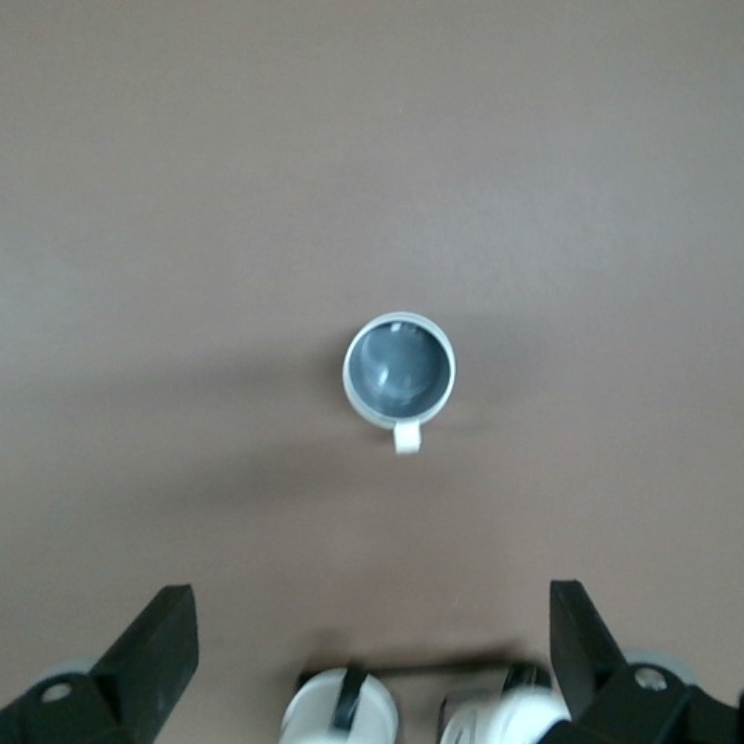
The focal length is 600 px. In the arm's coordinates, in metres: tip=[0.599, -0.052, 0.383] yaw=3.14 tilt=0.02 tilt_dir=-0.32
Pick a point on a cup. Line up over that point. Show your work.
Cup: pixel (400, 368)
Going straight down, the gripper lands at: (404, 404)
Error right in the picture ≈ -0.004 m
Error up in the picture ≈ 0.027 m
Picture right, in the arm's axes = (cos(yaw), sin(yaw)) = (cos(3.14), sin(3.14)) = (-1.000, 0.002)
Picture up, in the arm's axes = (-sin(yaw), cos(yaw)) = (-0.002, -1.000)
Move = error right × picture right + error up × picture up = -0.004 × (-1.000, 0.002) + 0.027 × (-0.002, -1.000) = (0.004, -0.027) m
New position = tip + move = (0.599, -0.052) + (0.004, -0.027) = (0.603, -0.079) m
Distance to move = √(0.004² + (-0.027)²) = 0.027 m
Already lined up (within 0.02 m)? 0.027 ≥ 0.02, so no
